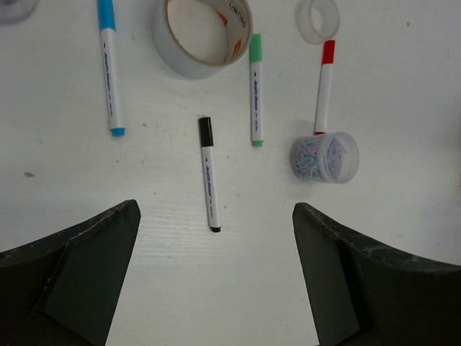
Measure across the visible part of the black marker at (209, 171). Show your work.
True size ≈ 12.2 cm
Endpoints: (204, 118), (215, 232)
Size in the image = √((215 - 204)² + (232 - 118)²) = 115 px
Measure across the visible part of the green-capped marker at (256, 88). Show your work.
True size ≈ 12.3 cm
Endpoints: (256, 34), (257, 146)
Size in the image = √((257 - 256)² + (146 - 34)²) = 112 px
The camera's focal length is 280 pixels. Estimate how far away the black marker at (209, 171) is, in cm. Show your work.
Distance from the camera = focal length × true size / size in the image = 280 × 12.2 / 115 = 29.7 cm
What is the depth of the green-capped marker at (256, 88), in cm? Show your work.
Distance from the camera = focal length × true size / size in the image = 280 × 12.3 / 112 = 30.8 cm
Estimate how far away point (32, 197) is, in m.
0.238
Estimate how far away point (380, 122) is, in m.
0.413
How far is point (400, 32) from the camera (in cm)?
41.6
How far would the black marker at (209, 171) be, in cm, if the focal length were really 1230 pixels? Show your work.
Distance from the camera = focal length × true size / size in the image = 1230 × 12.2 / 115 = 130.5 cm
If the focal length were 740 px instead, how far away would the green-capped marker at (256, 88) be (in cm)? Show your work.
Distance from the camera = focal length × true size / size in the image = 740 × 12.3 / 112 = 81.3 cm
